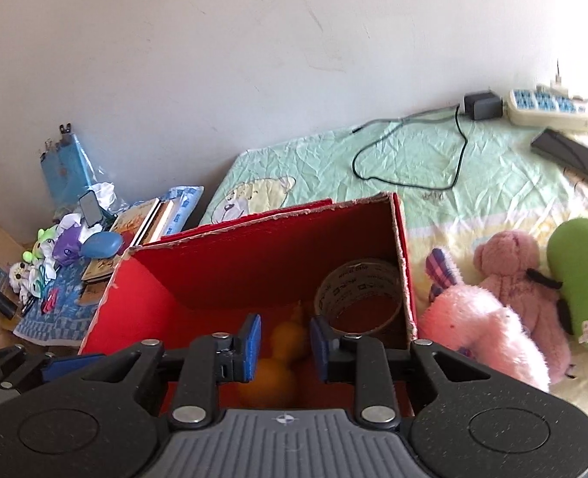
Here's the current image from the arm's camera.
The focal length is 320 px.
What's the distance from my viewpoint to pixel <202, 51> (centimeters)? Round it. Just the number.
54
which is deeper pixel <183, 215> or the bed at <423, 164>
pixel <183, 215>
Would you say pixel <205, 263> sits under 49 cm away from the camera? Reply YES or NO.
YES
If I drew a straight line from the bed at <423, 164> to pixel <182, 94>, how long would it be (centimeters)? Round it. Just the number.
50
